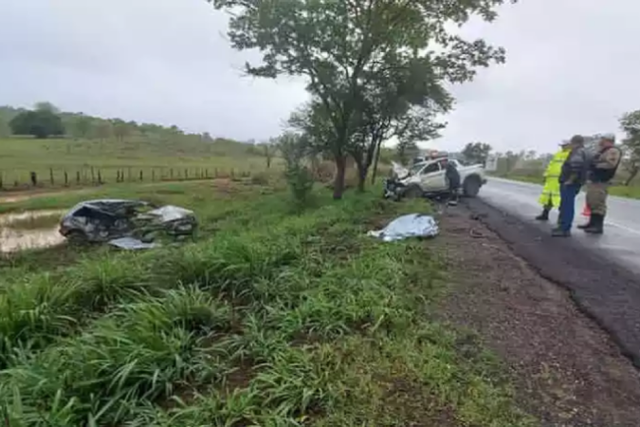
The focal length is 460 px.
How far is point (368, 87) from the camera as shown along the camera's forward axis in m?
17.6

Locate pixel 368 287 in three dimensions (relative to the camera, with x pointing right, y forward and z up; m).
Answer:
(0.45, 4.31, -0.69)

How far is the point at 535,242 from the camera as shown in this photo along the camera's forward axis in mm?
7441

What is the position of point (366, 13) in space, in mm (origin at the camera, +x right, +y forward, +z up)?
(1553, 15477, 6672)

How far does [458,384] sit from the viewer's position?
2.67m

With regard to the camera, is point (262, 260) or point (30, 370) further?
point (262, 260)

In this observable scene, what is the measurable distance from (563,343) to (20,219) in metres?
19.3

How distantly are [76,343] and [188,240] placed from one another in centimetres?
895

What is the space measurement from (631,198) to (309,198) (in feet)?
38.2

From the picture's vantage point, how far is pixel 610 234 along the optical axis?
8.16 metres

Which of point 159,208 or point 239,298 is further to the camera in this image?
point 159,208

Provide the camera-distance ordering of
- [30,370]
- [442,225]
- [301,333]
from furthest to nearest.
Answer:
[442,225], [301,333], [30,370]

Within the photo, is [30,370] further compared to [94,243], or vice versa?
[94,243]

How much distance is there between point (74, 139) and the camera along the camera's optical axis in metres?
55.8

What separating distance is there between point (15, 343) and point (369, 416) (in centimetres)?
287

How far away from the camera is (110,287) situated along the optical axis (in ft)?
14.8

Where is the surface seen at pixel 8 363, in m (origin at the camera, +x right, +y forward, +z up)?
(-2.23, 3.31, -1.08)

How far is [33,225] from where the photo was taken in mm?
16578

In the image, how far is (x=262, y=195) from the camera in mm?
25438

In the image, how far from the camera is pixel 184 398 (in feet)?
8.63

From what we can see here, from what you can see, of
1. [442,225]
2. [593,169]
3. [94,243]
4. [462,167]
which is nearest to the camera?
[593,169]

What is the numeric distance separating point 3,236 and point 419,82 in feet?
48.6

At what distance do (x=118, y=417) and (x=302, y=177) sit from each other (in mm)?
14510
